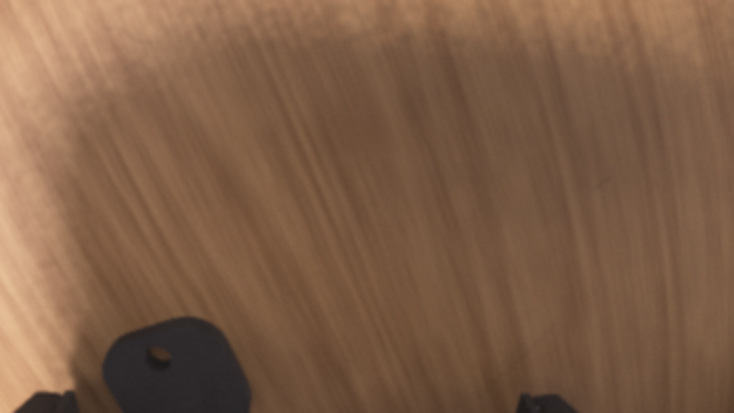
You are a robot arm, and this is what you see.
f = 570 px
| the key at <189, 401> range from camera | 7.4 cm |
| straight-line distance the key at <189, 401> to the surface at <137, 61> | 4.6 cm |
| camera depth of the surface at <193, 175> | 6.8 cm |
